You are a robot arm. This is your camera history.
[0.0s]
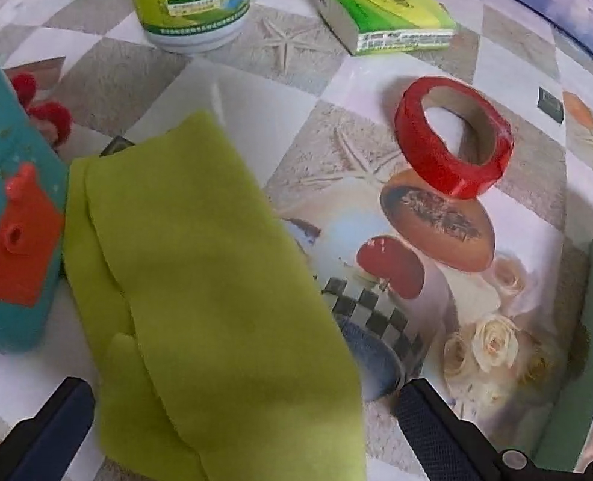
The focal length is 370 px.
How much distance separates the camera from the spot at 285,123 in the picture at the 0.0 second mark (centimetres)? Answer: 15.0
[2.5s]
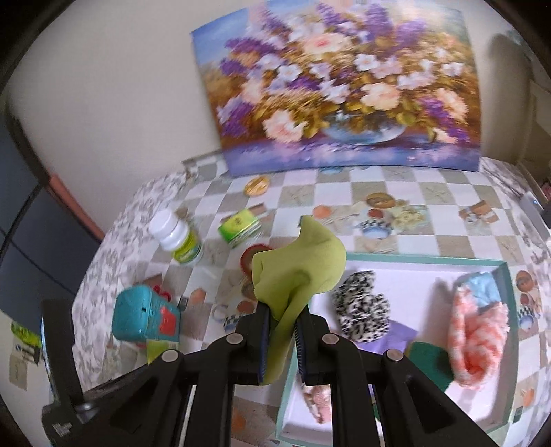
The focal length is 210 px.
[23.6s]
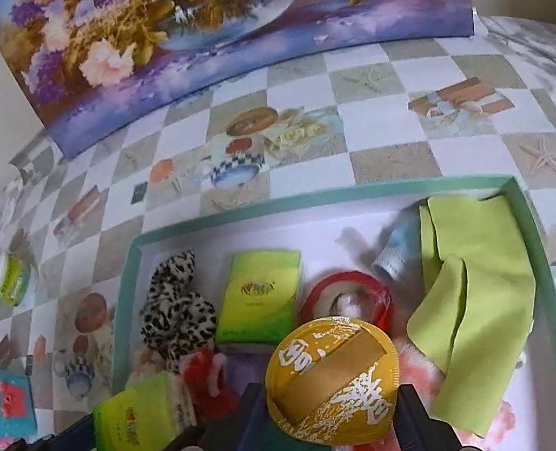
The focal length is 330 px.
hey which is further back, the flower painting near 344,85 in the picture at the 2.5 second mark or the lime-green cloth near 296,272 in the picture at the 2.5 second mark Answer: flower painting
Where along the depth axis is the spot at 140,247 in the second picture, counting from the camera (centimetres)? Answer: 43.7
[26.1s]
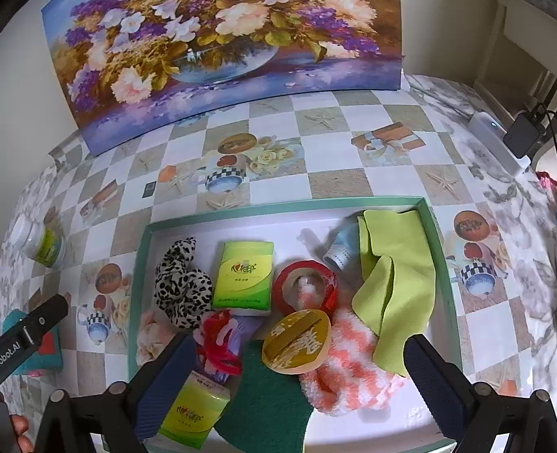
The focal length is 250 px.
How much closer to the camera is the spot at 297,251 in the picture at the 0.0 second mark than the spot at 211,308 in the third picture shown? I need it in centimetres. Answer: 7.8
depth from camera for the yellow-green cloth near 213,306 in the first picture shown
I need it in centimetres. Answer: 11.3
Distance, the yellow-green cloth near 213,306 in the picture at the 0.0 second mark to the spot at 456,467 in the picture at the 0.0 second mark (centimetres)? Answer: 8.5
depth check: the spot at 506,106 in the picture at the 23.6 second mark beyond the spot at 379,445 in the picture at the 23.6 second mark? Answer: yes
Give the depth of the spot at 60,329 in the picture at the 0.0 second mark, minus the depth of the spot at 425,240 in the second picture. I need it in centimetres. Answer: -14.8
